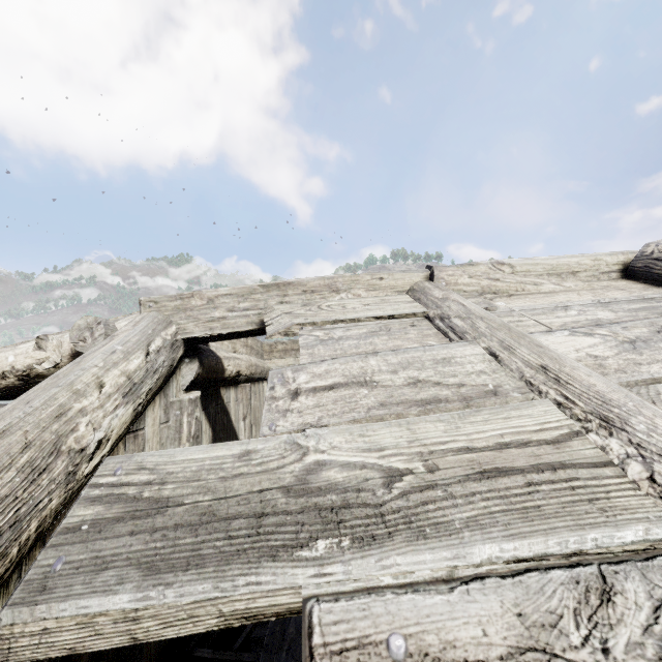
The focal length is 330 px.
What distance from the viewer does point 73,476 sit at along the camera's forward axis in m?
1.53

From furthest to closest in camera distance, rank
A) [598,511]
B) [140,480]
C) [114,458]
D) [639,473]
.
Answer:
[114,458]
[140,480]
[639,473]
[598,511]

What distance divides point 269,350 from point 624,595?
23.2 ft

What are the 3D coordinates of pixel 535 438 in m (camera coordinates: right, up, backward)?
(0.71, -0.37, -1.16)

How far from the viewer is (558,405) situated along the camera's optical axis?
1.28 meters

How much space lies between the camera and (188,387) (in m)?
3.12

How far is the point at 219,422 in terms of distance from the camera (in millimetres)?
4152

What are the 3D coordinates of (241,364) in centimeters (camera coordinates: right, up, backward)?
(-132, -50, -488)

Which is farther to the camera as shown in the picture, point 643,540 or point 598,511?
point 598,511

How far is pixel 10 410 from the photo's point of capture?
1.52m

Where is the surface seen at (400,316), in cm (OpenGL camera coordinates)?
(52, 11, -246)

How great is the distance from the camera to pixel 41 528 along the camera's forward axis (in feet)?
4.44

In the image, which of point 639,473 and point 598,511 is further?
point 639,473

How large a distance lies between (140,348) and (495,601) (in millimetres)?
2410

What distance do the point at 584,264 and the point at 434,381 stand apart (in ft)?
8.29

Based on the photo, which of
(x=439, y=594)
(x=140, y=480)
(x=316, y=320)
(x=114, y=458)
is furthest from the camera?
(x=316, y=320)

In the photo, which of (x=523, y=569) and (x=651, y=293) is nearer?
(x=523, y=569)

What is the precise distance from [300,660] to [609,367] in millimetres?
2159

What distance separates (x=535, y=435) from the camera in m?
1.16

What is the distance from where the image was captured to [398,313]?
2.46 m

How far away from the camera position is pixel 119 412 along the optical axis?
6.28ft

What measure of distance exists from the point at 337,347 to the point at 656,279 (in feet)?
9.27

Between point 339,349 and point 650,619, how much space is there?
157 cm
